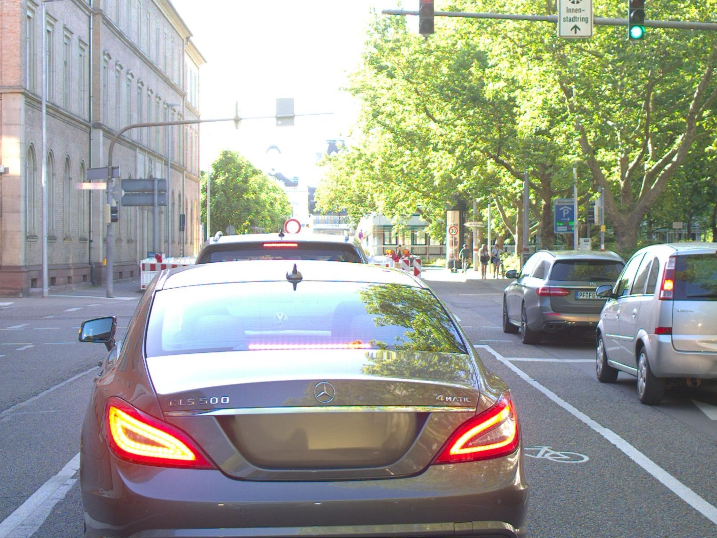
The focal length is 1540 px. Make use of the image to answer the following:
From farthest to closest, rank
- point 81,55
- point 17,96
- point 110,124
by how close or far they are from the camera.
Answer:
1. point 110,124
2. point 81,55
3. point 17,96

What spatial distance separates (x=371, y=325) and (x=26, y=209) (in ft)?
128

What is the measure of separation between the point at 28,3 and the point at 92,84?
991cm

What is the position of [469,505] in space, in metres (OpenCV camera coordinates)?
(0.41, 0.87, 5.69)

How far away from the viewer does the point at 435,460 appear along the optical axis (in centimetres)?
574

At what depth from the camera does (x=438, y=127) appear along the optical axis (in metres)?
72.8

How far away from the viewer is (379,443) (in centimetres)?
576

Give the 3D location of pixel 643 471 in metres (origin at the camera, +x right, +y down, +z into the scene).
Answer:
(1.96, 1.39, 10.60)

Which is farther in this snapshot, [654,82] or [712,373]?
[654,82]

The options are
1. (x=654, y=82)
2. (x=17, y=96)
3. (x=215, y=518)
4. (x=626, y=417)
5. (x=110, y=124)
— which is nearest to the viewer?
(x=215, y=518)

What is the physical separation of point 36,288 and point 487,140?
29.8 meters

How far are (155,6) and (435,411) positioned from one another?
65.1 meters

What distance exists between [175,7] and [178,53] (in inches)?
94.0

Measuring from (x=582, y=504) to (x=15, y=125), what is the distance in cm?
3715

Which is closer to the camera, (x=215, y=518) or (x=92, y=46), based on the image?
(x=215, y=518)

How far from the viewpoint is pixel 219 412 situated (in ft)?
18.6

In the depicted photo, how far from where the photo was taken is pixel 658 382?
14.9 m

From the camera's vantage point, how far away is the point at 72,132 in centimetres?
5011

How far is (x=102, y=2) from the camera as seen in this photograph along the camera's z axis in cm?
5520

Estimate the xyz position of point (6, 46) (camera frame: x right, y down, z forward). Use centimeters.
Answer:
(-1016, -637, 4422)

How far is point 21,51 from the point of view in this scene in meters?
44.2

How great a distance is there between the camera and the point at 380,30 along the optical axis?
233ft

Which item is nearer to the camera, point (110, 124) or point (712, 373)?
point (712, 373)
